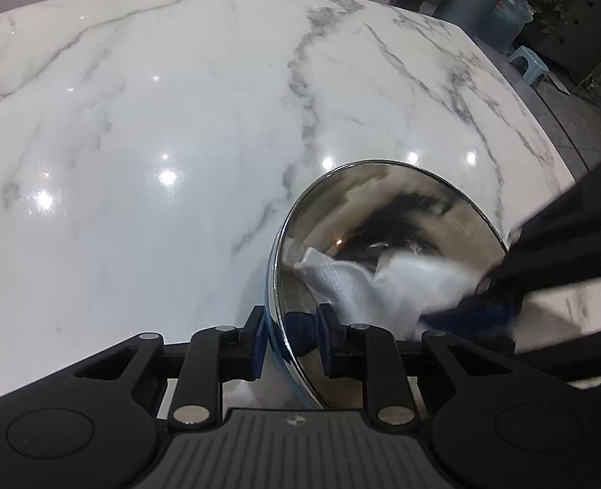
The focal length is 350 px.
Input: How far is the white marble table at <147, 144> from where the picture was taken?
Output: Approximately 20.8 cm.
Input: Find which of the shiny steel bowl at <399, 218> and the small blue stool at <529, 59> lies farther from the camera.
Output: The small blue stool.
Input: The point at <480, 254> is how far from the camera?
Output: Approximately 18.1 cm.
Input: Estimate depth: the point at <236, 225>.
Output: Approximately 20.4 cm.
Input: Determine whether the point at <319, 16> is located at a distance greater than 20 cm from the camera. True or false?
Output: True.
